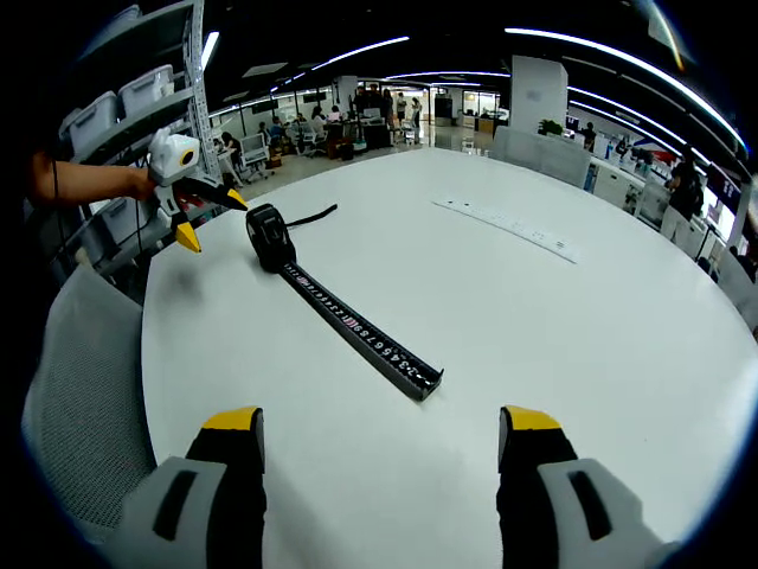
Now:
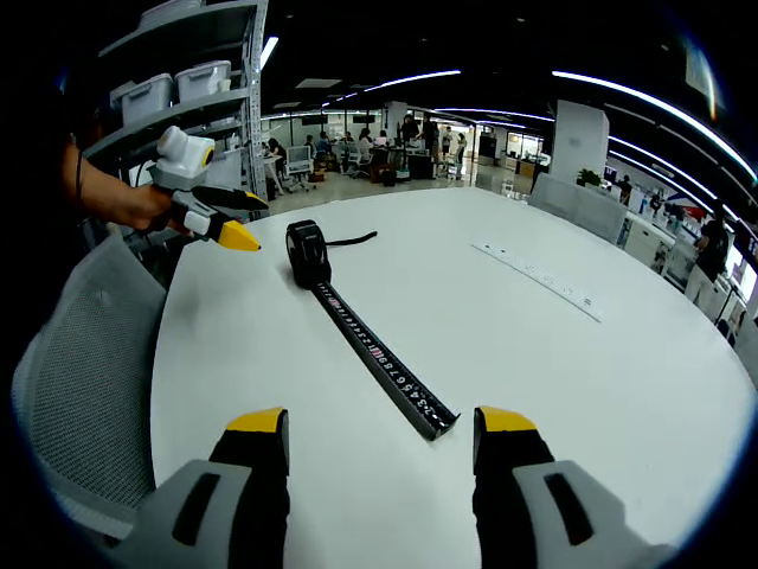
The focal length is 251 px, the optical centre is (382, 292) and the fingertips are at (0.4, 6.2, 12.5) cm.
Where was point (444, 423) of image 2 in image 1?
[430, 381]
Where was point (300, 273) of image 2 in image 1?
[264, 258]
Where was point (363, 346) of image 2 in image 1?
[336, 319]
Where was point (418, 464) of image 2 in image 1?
[410, 426]
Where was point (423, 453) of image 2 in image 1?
[412, 414]
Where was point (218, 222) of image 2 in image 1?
[176, 224]
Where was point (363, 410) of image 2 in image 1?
[346, 382]
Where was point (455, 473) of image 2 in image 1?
[447, 431]
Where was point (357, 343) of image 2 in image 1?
[330, 316]
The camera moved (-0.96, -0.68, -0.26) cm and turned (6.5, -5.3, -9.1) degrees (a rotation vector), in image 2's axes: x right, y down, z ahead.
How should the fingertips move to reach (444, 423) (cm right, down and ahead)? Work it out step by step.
Match in image 1: (430, 381)
Lens distortion: too large to triangulate
Depth ≈ 17.4 cm
Right of the camera ≈ 4.9 cm
Down from the camera ≈ 10.3 cm
Offset = (right, down, depth) − fingertips = (4.9, 10.3, 17.4) − (0.4, 6.2, 12.5) = (4.5, 4.1, 4.9) cm
Would closing now pinch that exact spot? no
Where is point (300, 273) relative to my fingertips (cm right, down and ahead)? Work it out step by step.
Match in image 1: (264, 258)
Lens distortion: small
With the camera's turn undone = (264, 258) rotated by (-6.5, 5.3, 9.1) degrees = (297, 272)
Shift in x = 297 − 300 = -3 px, too small to triangulate
Depth ≈ 34.1 cm
Right of the camera ≈ -11.7 cm
Down from the camera ≈ -2.8 cm
Offset = (right, down, depth) − fingertips = (-11.7, -2.8, 34.1) − (0.4, 6.2, 12.5) = (-12.1, -9.0, 21.6) cm
Would closing now pinch that exact spot? no
